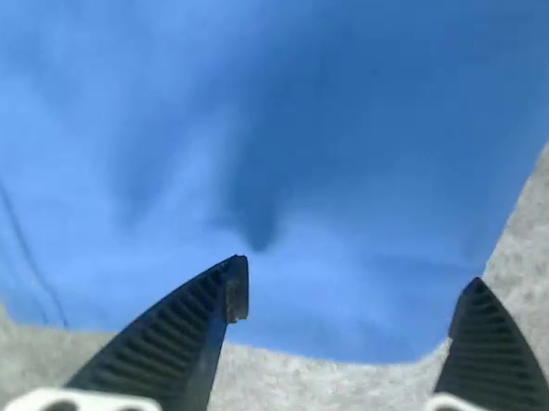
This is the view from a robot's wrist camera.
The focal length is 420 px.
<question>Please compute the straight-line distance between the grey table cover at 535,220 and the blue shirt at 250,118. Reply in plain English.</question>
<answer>approx 114mm</answer>
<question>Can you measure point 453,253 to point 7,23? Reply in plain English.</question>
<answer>Roughly 162mm in a straight line.</answer>
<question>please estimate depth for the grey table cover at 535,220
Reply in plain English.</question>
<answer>It's 158mm away.</answer>
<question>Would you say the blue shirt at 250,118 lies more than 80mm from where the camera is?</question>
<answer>Yep</answer>
